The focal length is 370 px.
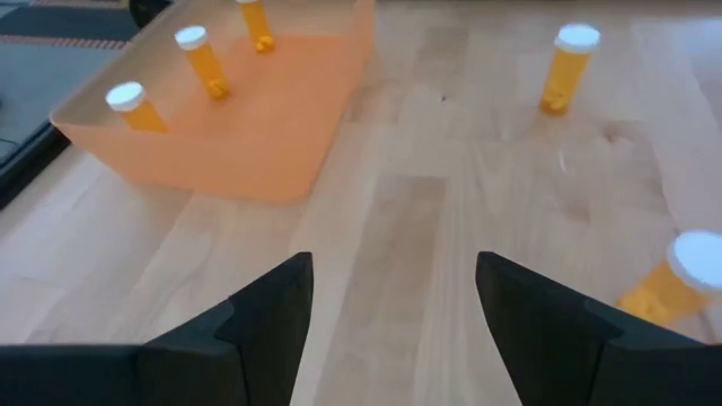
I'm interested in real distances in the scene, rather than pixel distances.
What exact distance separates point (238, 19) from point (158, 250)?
290 millimetres

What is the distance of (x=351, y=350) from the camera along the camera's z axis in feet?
0.650

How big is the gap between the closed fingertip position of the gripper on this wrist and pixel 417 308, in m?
0.108

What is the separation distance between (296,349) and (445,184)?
0.192 metres

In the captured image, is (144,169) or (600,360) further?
(144,169)

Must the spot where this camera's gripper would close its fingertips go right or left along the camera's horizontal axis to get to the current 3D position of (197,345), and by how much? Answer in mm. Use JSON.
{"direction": "left", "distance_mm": 36}

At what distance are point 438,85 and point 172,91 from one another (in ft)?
0.825

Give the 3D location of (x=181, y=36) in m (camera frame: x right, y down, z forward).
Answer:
(-0.156, -0.145, 0.309)

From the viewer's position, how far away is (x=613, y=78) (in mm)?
307

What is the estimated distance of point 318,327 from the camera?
0.208m

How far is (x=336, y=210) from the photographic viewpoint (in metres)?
0.257

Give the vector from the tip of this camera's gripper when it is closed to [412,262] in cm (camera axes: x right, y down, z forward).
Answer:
(2.0, 1.5, 11.6)

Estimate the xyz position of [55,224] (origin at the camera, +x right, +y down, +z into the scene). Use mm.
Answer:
(-237, 14, 278)

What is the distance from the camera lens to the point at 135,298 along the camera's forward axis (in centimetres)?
23.2

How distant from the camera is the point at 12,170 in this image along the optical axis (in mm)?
298

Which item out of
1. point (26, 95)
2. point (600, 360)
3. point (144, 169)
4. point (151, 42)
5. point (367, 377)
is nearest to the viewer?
point (600, 360)

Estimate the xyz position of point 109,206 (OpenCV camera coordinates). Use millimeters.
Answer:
(-199, 0, 283)

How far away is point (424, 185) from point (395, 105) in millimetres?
94

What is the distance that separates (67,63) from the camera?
2244 millimetres

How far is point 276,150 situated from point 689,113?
0.305m

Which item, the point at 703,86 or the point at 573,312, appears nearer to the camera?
the point at 573,312

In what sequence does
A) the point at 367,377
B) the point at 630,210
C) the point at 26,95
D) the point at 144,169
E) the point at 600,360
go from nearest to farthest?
the point at 600,360 → the point at 367,377 → the point at 630,210 → the point at 144,169 → the point at 26,95

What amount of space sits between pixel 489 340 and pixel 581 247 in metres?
0.084

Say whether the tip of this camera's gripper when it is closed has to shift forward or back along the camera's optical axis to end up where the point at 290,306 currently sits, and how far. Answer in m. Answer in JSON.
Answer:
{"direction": "back", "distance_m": 0.027}

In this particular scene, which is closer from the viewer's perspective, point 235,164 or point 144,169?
point 235,164

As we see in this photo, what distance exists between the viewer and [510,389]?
17.8 centimetres

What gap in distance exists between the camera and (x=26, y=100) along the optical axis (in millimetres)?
2037
